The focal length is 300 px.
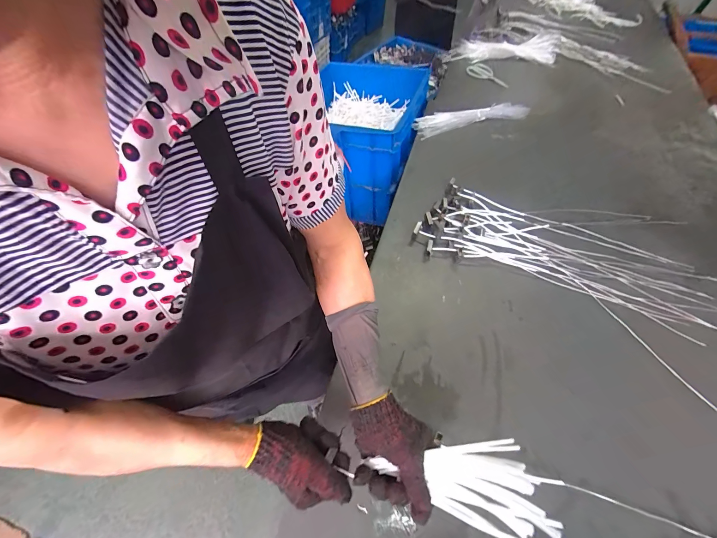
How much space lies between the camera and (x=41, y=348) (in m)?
0.195

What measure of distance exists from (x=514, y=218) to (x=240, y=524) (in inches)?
50.14

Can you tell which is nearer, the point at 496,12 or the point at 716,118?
the point at 716,118

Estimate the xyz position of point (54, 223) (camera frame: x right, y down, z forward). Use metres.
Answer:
(-0.161, -0.024, 0.159)

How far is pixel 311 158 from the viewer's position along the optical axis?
0.290 m

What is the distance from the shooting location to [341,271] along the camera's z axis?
416 millimetres

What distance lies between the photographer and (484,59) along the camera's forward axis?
1271mm

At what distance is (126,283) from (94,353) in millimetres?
64

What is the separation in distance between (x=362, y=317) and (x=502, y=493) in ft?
0.836

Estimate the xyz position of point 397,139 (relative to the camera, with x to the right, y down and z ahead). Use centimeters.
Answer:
(10.6, -35.6, 82.7)

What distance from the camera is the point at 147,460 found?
1.027 ft

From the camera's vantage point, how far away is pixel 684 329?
0.605 m

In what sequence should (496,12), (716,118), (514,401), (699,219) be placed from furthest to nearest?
(496,12) > (716,118) > (699,219) > (514,401)

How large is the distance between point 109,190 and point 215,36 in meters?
0.101

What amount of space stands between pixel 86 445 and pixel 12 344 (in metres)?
0.175

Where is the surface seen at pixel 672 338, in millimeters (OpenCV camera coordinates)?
(623, 139, 597)

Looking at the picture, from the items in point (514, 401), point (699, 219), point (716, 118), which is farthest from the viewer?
point (716, 118)

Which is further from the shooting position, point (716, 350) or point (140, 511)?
point (140, 511)

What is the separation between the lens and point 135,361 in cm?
24.4

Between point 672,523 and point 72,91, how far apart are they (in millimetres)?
802

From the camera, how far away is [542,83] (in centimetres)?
126.7

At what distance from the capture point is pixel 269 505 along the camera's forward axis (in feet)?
3.284

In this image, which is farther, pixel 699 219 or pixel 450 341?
pixel 699 219
